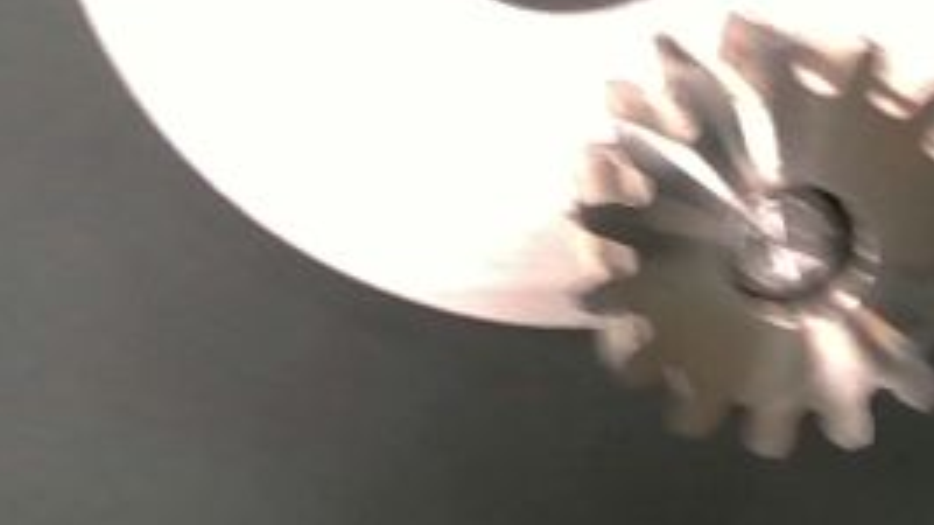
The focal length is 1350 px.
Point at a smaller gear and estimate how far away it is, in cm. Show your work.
Position in the image: (785, 208)
Edge pixels: (788, 36), (788, 453)
Apparent span = 453 − 36 = 417 px
Physical span ≈ 4.9 cm
Distance from the camera = focal length × physical span ÷ apparent span = 1350 × 4.9 ÷ 417 = 15.9 cm
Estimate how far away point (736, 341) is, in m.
0.16
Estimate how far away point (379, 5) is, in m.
0.18
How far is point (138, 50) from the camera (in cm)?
18.0
